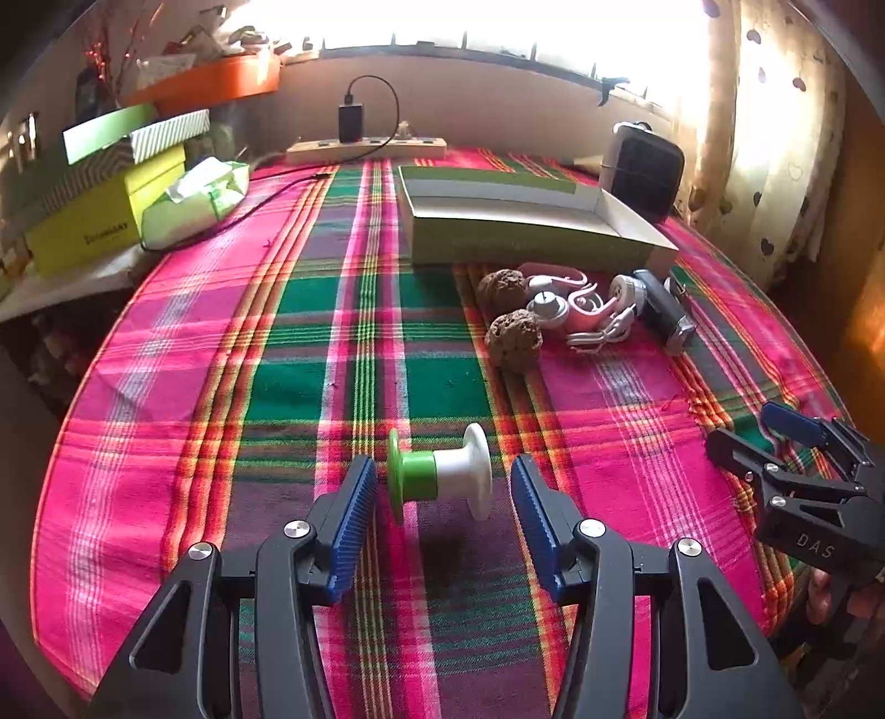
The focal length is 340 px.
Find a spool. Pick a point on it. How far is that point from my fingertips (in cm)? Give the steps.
Where the fingertips would meet: pixel (441, 465), depth: about 13.1 cm
Spool: pixel (425, 475), depth: about 10.1 cm
Ahead = object depth - fingertip depth = 10.1 - 13.1 = -3.0 cm
Right of the fingertips: about -0.5 cm
Down from the fingertips: about -0.5 cm
Distance = sqrt(ahead^2 + right^2 + down^2) = sqrt((-3.0)^2 + (-0.5)^2 + (-0.5)^2) = 3.1 cm
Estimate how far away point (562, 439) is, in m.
0.144
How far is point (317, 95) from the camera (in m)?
0.457
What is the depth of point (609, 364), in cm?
18.0
